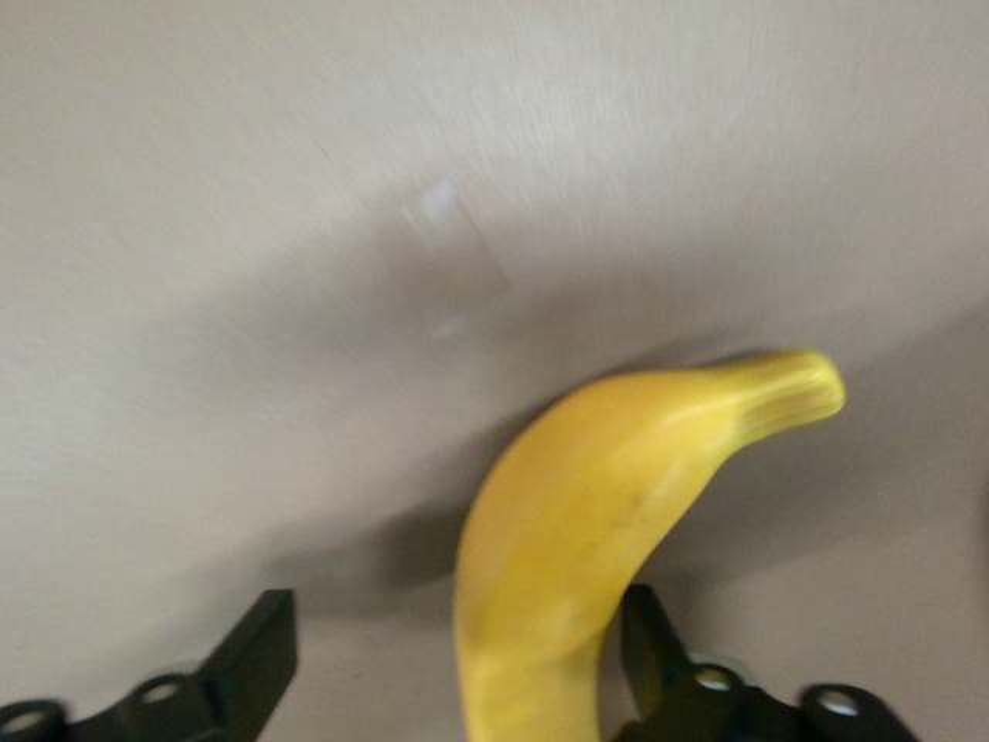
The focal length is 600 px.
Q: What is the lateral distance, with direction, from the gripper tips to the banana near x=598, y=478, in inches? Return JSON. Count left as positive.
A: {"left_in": -1.3}
